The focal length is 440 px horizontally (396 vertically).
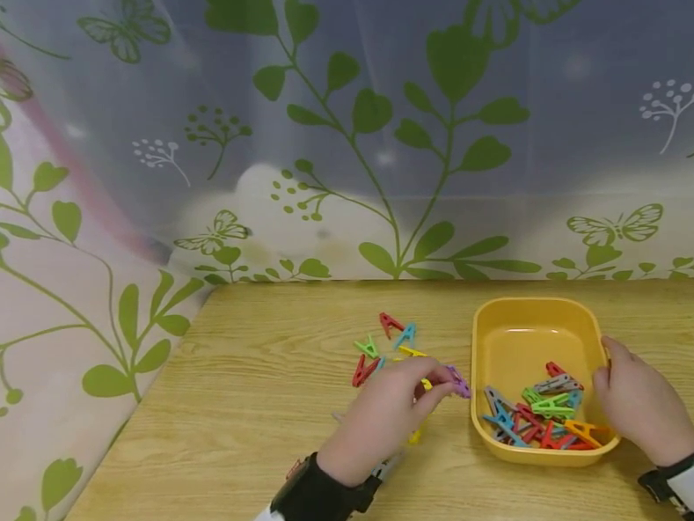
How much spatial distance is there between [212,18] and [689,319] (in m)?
0.748

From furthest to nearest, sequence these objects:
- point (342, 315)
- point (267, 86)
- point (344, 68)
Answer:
point (342, 315), point (267, 86), point (344, 68)

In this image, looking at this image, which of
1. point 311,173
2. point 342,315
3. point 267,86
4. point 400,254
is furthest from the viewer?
point 342,315

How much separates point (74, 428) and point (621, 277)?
786mm

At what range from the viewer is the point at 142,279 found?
2.284 feet

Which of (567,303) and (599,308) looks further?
(599,308)

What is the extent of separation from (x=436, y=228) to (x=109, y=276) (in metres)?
0.439

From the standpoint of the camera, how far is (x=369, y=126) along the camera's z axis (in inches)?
20.92

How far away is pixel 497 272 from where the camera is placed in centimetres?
67.2

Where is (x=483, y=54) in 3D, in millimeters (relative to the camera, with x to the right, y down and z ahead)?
(137, -233, 429)

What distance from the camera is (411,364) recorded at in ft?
1.421

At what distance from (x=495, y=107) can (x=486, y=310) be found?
30.5 cm

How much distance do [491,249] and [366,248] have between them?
0.192 m

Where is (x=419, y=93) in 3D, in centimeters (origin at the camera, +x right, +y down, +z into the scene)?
(8.0, -20.5, 47.9)

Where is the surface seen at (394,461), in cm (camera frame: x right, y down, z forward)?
(5.8, 26.5, 52.8)

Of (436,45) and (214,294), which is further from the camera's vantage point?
(214,294)

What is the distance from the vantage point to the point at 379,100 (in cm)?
50.2

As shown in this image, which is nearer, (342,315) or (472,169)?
(472,169)

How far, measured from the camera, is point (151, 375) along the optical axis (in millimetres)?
725

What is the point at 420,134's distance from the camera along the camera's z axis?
51.9 centimetres

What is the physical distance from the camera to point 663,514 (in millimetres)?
416

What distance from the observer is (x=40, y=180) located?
0.617 m

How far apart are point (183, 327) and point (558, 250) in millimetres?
618
